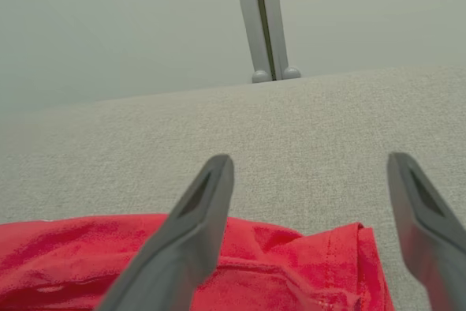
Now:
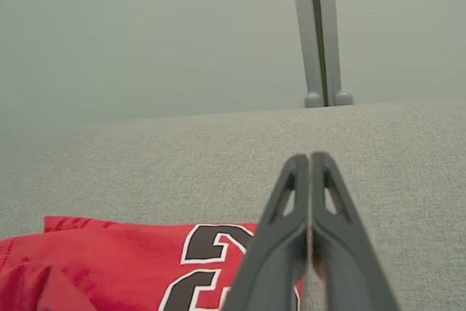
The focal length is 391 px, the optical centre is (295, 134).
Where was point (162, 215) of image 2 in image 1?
[85, 201]
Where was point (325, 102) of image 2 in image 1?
[272, 79]
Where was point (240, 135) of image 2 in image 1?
[173, 114]
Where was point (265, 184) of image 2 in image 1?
[196, 162]
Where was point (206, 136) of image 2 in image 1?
[138, 117]
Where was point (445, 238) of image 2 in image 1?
[378, 202]
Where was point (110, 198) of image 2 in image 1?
[29, 188]
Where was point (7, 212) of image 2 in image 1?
out of view
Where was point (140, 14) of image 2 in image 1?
out of view
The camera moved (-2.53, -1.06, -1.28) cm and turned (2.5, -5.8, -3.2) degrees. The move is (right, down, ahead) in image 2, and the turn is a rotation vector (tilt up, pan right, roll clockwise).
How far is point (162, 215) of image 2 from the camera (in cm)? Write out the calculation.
Same point in image 1: (85, 201)
Lens distortion: small
Corrected for the turn = (85, 201) rotated by (-2.5, 5.8, 3.2) degrees = (128, 205)
Disparity in x = 128 - 162 = -34 px
Pixels from centre = 128 - 295 = -167 px
Depth = (focal length * move right - pixels from centre * move ahead) / disparity = (391 * (-2.53) - (-167) * (-1.28)) / (-34) = (-989.23 - 213.76) / (-34) = -1202.99 / (-34) = 35.4 cm
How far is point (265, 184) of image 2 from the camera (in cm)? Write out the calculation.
Same point in image 1: (196, 162)
Lens distortion: small
Corrected for the turn = (196, 162) rotated by (-2.5, 5.8, 3.2) degrees = (235, 174)
Disparity in x = 235 - 265 = -30 px
Pixels from centre = 235 - 295 = -60 px
Depth = (focal length * move right - pixels from centre * move ahead) / disparity = (391 * (-2.53) - (-60) * (-1.28)) / (-30) = (-989.23 - 76.8) / (-30) = -1066.03 / (-30) = 35.5 cm
